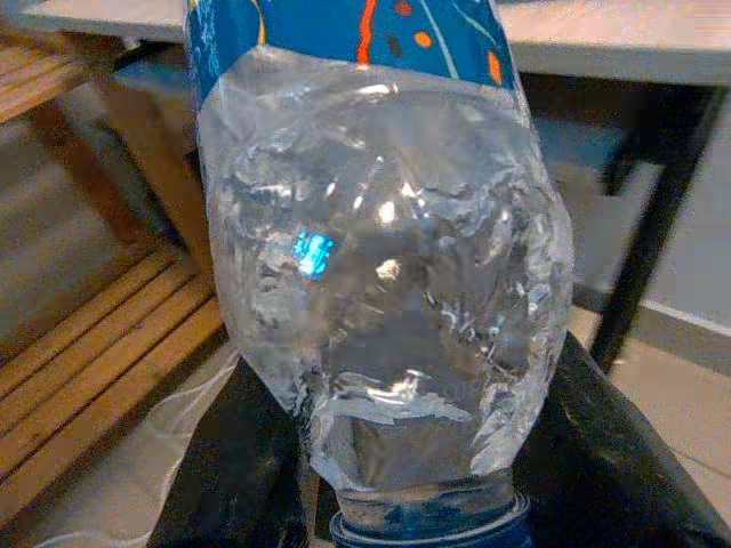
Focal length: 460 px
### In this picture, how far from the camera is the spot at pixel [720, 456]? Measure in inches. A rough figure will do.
29

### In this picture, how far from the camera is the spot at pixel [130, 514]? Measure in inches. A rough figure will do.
31

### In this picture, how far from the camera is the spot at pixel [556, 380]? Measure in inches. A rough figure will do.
3

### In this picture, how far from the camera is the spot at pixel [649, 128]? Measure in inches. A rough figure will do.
10

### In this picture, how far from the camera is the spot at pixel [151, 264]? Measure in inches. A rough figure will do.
40

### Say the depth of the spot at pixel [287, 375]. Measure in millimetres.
64

